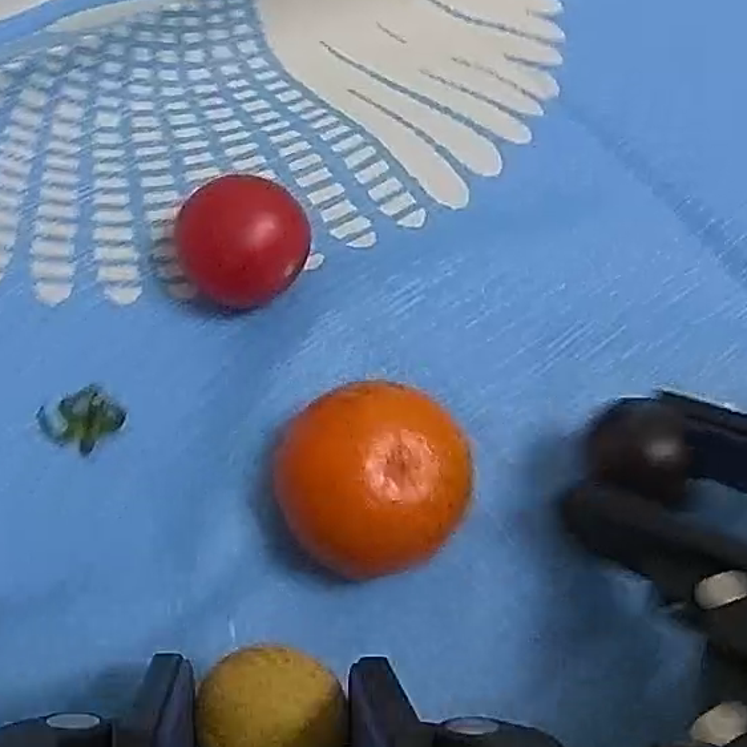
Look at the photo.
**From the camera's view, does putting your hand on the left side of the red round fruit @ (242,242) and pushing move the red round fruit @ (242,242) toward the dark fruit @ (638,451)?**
yes

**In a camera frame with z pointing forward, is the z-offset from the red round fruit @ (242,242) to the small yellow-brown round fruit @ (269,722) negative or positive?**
negative

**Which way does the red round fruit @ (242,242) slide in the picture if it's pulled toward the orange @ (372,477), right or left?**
right

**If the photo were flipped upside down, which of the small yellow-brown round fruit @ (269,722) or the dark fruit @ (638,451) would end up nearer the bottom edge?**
the dark fruit

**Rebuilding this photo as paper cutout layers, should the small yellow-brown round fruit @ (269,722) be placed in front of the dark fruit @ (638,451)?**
yes

